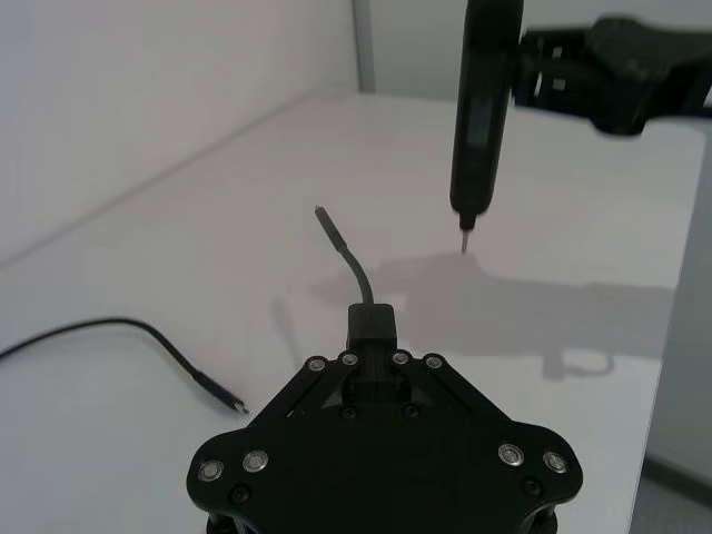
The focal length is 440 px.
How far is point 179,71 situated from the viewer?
0.501m

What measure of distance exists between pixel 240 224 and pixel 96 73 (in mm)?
202

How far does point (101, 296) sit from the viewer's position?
34.5 cm

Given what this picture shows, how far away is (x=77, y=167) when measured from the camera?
427 mm

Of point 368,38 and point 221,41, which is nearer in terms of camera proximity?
point 221,41

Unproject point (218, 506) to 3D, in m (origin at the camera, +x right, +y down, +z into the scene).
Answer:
(-0.028, 0.049, 0.090)

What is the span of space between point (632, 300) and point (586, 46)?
173 millimetres

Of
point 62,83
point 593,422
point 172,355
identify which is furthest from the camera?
point 62,83

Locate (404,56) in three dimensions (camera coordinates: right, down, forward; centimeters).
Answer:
(7.6, -32.7, 67.0)

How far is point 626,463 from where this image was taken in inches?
7.92

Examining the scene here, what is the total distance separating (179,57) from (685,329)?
31.28 inches

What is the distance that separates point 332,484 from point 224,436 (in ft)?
0.098

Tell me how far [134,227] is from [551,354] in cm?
38.6

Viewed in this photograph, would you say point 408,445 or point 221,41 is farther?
point 221,41

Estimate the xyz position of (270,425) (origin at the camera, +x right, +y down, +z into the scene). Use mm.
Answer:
(-21, 39, 109)

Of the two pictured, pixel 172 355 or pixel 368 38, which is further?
pixel 368 38

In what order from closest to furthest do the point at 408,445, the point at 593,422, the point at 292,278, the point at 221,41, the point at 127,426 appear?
the point at 408,445
the point at 593,422
the point at 127,426
the point at 292,278
the point at 221,41

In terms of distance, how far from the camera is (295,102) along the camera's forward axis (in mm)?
691

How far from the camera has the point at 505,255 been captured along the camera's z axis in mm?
335

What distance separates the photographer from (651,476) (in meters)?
0.866

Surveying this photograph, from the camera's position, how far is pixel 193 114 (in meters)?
0.533

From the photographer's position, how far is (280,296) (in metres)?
0.334

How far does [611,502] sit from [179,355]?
250 millimetres
